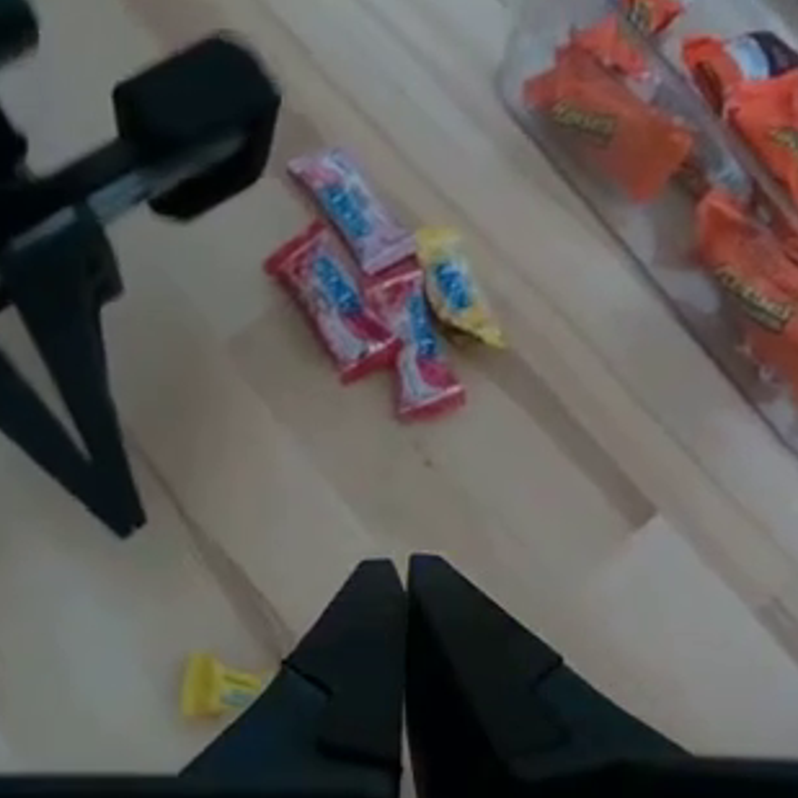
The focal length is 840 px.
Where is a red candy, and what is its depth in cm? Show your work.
Pixel: (432, 396)
Edges: (399, 275), (434, 415)
Span in the image = sqrt((434 - 399)**2 + (415 - 275)**2) = 144 px
Real span ~ 5.7 cm
Depth = focal length * real span / span in the image = 840 * 5.7 / 144 = 33.2 cm
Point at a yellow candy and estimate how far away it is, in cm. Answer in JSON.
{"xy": [448, 272], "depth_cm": 32.3}
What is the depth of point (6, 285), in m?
0.214
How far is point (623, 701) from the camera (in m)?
0.291
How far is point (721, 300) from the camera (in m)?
0.318
